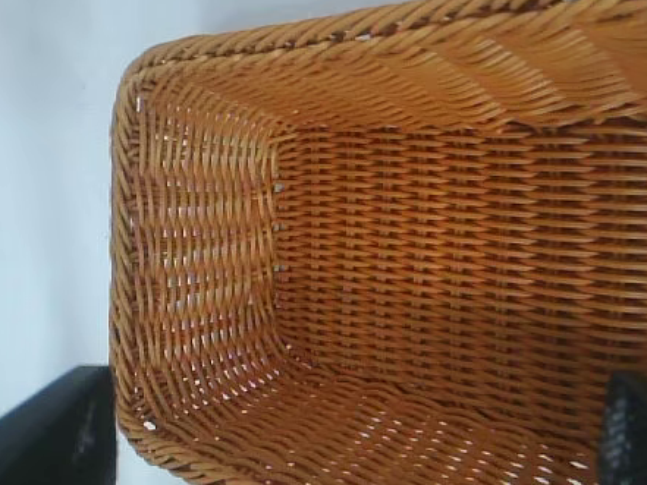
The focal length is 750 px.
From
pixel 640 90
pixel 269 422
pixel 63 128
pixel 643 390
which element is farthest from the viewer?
pixel 63 128

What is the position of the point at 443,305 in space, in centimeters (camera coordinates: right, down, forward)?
(5.2, 2.8, 32.6)

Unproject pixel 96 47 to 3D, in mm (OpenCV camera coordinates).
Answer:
(-157, -135, 529)

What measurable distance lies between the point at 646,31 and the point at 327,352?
233 millimetres

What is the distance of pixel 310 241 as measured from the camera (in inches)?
14.93

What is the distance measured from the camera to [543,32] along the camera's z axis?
0.207 m

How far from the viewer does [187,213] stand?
0.372 metres

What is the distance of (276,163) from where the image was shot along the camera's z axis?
1.292 ft

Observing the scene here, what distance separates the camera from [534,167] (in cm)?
29.2

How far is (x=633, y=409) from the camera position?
0.355ft

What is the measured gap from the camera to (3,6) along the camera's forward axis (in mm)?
621

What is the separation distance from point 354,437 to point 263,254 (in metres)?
0.116

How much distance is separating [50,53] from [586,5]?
0.477 meters

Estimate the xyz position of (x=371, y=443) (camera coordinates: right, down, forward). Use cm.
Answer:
(2.0, 8.4, 31.7)

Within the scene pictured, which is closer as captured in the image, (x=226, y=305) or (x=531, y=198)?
(x=531, y=198)

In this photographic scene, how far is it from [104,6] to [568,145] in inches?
14.19

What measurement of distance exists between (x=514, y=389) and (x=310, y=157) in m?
0.151

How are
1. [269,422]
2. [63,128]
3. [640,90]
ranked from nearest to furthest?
[640,90], [269,422], [63,128]

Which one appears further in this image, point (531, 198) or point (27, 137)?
point (27, 137)

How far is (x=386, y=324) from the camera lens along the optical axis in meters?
0.349

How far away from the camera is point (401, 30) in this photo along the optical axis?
23.8 cm

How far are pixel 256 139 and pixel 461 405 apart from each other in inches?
6.58
